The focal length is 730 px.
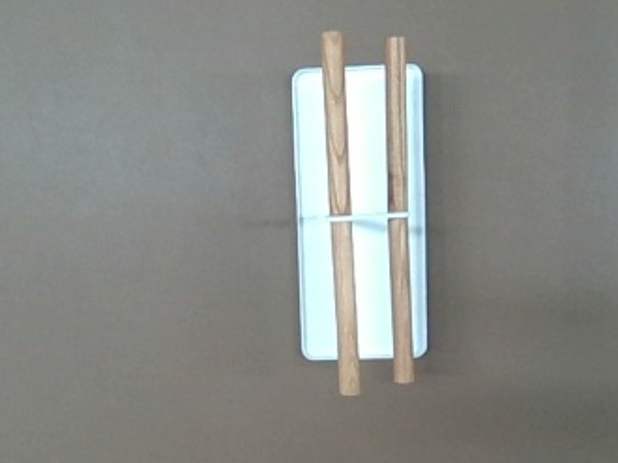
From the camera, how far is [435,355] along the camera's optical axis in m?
0.613

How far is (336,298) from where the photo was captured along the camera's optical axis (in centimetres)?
49.4

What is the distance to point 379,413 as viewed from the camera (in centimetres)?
61.8

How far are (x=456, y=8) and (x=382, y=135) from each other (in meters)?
0.117

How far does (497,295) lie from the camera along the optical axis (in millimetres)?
609

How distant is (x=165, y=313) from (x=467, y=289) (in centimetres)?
25.9

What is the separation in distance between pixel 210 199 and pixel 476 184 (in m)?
0.223

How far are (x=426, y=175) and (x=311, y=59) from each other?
0.439 feet

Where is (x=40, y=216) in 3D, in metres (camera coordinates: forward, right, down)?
(0.630, -0.230, -0.012)

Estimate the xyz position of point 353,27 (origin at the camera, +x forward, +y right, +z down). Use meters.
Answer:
(0.611, 0.036, -0.165)

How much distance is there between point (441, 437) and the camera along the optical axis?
0.615 m

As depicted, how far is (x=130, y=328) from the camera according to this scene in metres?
0.628

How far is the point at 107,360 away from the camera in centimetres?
63.0

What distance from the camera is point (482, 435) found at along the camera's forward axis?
2.009 ft

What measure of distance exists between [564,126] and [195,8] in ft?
1.043

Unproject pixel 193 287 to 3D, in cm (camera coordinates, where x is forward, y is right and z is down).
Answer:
(62.4, -9.9, 4.9)

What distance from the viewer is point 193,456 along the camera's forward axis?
62.8cm

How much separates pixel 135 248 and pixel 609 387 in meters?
0.423
